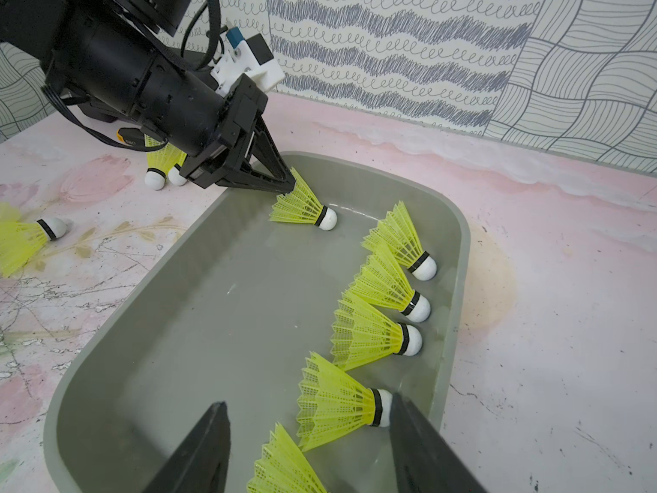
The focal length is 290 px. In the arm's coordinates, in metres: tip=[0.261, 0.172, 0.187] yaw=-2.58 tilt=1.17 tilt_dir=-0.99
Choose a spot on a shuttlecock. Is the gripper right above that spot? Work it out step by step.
Shuttlecock: at (283, 488)
Spot straight below the gripper: (313, 467)
Offset right in the image ≈ -0.018 m
Offset up in the image ≈ -0.012 m
Image right, in the arm's axes = (cos(yaw), sin(yaw)) = (cos(-2.58), sin(-2.58)) = (-0.846, -0.533)
Image up, in the arm's axes = (-sin(yaw), cos(yaw)) = (0.533, -0.846)
Move = offset right × image right + offset up × image up = -0.018 × (-0.846, -0.533) + (-0.012) × (0.533, -0.846) = (0.009, 0.020) m
Target = tip + move = (0.261, 0.172) + (0.009, 0.020) = (0.270, 0.192) m
Length of the move = √(0.009² + 0.020²) = 0.022 m
Lined up (within 0.02 m)? 0.022 ≥ 0.02, so no
